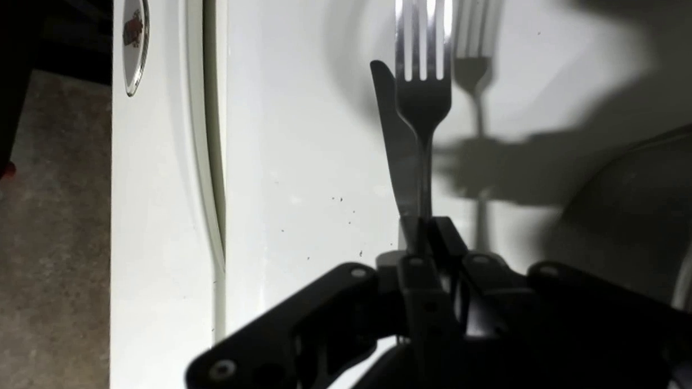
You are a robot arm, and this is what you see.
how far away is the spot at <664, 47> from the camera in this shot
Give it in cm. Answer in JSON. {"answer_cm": 22.6}
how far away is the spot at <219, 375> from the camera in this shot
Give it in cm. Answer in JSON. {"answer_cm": 8.3}
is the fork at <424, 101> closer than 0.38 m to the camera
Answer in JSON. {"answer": true}
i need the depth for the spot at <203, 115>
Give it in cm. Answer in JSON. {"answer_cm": 28.2}
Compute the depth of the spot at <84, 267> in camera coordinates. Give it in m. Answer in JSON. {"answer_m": 1.265}
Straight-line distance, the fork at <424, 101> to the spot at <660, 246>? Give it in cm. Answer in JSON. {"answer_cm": 10.0}
